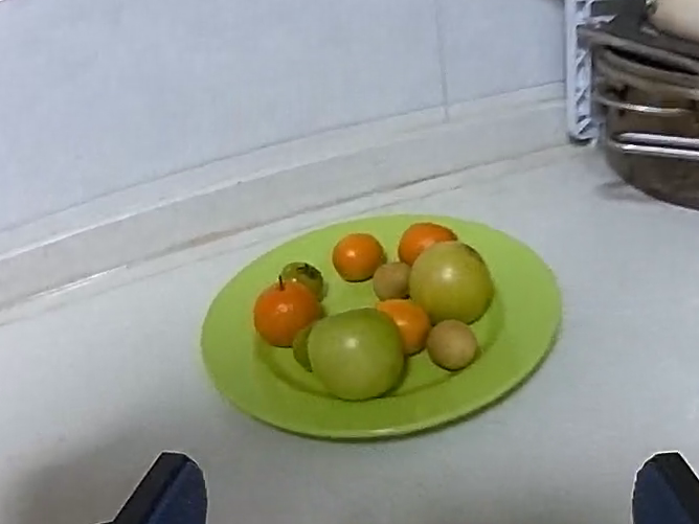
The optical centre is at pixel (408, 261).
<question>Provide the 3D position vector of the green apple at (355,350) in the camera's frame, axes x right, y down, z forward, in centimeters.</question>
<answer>(-3.2, 3.6, 32.0)</answer>
